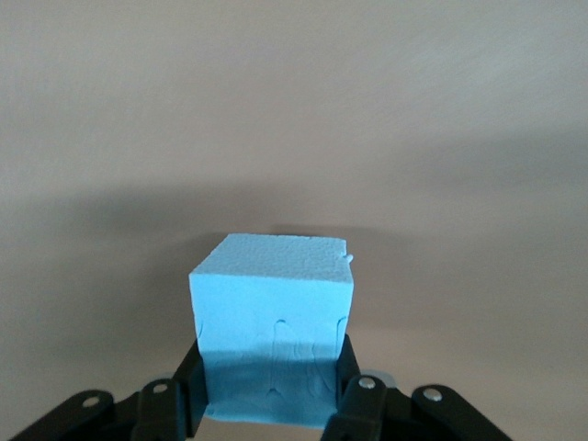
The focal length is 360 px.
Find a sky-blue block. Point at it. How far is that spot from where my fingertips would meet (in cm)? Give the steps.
Where the fingertips would meet: at (272, 351), depth ≈ 16.4 cm
Sky-blue block: at (272, 294), depth ≈ 12.3 cm
Forward = object depth - fingertip depth = 12.3 - 16.4 = -4.1 cm
Right of the fingertips ≈ 0.3 cm
Down from the fingertips ≈ -3.5 cm
Total distance = √(forward² + right² + down²) = √((-4.1)² + 0.3² + (-3.5)²) = 5.4 cm
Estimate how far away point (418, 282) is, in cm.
22.7
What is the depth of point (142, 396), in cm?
10.9
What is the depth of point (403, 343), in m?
0.238
